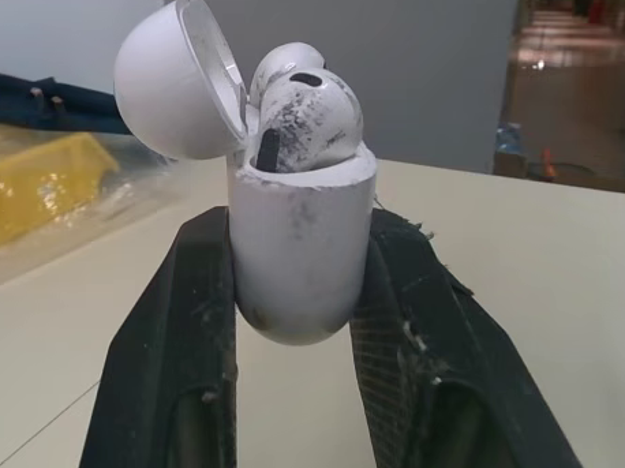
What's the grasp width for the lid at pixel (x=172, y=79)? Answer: 1.8 cm
